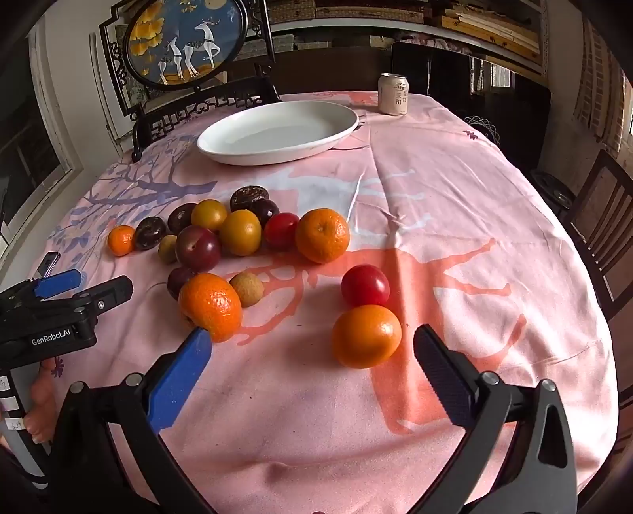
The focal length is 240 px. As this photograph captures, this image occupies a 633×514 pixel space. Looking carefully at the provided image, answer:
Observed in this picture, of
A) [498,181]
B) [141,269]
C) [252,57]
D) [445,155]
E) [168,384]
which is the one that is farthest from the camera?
[252,57]

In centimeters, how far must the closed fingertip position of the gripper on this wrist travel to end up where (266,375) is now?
4.7

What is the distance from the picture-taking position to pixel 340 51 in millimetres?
852

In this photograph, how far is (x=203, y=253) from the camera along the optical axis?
0.176m

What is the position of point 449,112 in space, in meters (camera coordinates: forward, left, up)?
(0.445, -0.330, 0.355)

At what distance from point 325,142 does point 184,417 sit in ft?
0.998

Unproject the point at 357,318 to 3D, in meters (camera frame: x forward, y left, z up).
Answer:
(0.125, -0.023, -0.032)

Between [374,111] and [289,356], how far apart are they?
0.503 meters

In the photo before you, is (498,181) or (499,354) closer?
(499,354)

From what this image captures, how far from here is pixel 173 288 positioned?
155 millimetres

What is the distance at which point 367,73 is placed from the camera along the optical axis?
2.982 feet

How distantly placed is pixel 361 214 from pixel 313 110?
0.994 feet

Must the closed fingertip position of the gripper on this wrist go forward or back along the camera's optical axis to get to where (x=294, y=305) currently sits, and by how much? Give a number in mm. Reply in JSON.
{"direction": "forward", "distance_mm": 40}

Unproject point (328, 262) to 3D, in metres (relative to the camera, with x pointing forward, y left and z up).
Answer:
(0.183, -0.011, -0.003)

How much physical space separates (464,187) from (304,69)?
1.123m

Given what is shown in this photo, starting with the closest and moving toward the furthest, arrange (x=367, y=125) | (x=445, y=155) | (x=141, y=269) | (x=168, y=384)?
(x=168, y=384), (x=141, y=269), (x=445, y=155), (x=367, y=125)

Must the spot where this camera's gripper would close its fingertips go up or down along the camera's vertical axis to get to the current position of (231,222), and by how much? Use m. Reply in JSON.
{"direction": "up", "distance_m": 0.065}

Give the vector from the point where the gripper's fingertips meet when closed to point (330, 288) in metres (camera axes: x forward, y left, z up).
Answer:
(0.046, -0.011, 0.015)

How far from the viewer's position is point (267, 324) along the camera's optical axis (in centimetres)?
16.1

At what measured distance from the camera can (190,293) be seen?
131 mm

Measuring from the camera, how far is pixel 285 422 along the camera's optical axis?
0.379 ft

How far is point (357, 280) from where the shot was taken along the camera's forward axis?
14.9 centimetres

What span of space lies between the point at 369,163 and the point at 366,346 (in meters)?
0.239

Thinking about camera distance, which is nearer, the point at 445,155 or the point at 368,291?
the point at 368,291

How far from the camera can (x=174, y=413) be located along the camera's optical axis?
0.063 m

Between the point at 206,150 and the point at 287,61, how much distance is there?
1.051 metres

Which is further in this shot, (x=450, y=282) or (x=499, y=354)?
(x=450, y=282)
